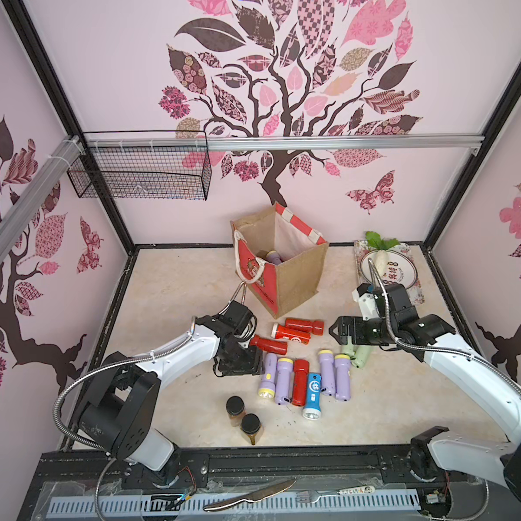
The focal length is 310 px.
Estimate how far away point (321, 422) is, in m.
0.817
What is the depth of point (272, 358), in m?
0.908
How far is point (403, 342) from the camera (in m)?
0.578
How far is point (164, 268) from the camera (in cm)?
116.0
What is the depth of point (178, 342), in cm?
55.5
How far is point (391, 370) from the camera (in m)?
0.912
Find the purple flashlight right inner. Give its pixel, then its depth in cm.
(327, 371), 87.7 cm
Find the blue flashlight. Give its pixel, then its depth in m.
(313, 409), 0.806 m
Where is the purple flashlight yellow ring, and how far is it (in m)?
(284, 365), 0.884 m
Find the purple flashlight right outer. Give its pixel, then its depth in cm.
(343, 362), 89.0 cm
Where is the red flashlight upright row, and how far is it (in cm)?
(301, 367), 88.6 cm
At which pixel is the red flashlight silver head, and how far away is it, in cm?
(278, 331), 94.8 cm
